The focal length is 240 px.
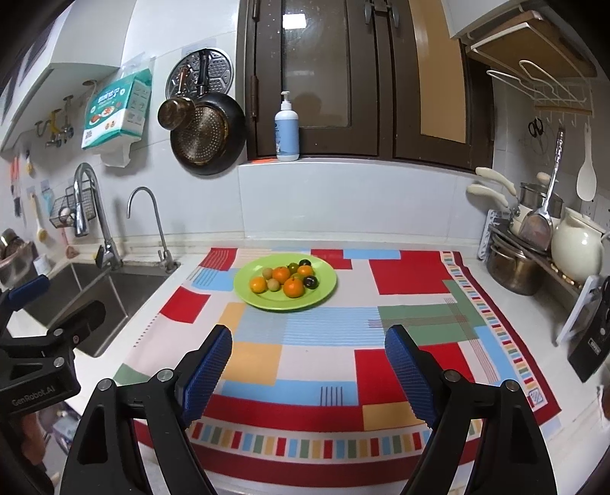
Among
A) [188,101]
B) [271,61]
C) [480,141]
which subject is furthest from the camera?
[480,141]

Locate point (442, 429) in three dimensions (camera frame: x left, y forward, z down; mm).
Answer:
(-39, 47, 49)

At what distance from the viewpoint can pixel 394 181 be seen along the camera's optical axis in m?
0.541

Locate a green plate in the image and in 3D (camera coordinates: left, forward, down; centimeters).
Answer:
(284, 303), at (4.4, 43.1, 7.6)

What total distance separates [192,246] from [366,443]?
0.662 m

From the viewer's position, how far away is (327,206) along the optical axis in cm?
58.8

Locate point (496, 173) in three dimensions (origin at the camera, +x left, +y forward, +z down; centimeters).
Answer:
(-47.3, 41.6, -22.4)

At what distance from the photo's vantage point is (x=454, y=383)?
6.5cm

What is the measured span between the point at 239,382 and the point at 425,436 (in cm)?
25.7

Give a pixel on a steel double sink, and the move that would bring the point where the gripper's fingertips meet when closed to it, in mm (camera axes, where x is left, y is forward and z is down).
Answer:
[111, 289], offset (587, 382, 46)

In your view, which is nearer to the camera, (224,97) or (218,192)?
(224,97)

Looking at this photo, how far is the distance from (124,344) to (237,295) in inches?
10.34

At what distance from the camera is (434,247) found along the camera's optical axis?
597mm

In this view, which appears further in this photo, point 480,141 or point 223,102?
point 480,141

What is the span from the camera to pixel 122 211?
620 millimetres

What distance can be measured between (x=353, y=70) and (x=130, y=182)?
2.474 ft

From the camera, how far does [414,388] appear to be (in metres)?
0.076

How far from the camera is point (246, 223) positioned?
625mm

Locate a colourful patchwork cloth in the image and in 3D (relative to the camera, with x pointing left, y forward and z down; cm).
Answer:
(328, 366), at (-2.9, 31.6, 15.0)

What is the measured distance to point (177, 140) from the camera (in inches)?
18.77

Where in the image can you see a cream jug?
[576,244]
